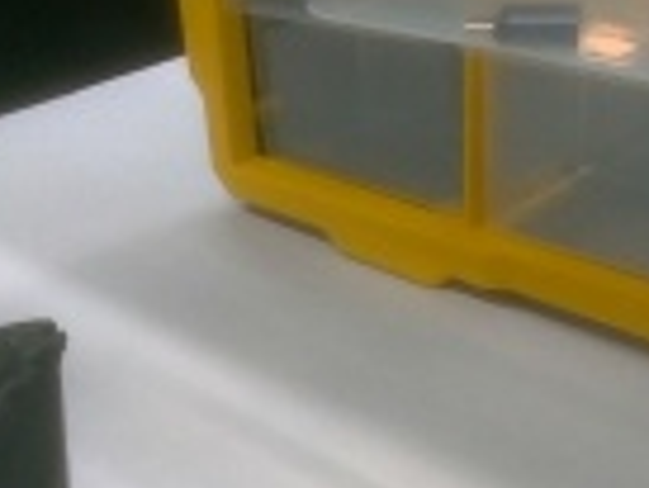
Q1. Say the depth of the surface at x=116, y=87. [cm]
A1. Approximately 63.6 cm

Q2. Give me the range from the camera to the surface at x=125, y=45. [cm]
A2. Approximately 67.9 cm

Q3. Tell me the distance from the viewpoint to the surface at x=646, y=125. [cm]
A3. Approximately 32.0 cm

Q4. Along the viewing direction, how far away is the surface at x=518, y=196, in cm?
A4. Approximately 36.3 cm

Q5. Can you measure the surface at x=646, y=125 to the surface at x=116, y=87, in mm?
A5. Approximately 393 mm

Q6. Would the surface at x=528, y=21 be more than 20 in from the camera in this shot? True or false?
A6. False

